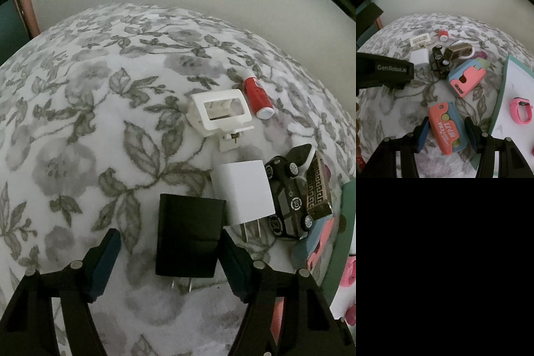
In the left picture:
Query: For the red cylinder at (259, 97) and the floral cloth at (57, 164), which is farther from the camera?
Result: The red cylinder is farther.
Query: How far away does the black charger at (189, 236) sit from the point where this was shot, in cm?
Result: Depth: 9.5 centimetres.
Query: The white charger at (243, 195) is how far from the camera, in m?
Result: It's roughly 0.108 metres from the lens.
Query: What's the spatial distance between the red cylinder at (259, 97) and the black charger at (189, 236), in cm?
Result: Roughly 15.9 centimetres.
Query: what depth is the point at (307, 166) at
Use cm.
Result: I'd estimate 12.0 centimetres.
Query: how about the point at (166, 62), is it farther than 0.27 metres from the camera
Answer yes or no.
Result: No
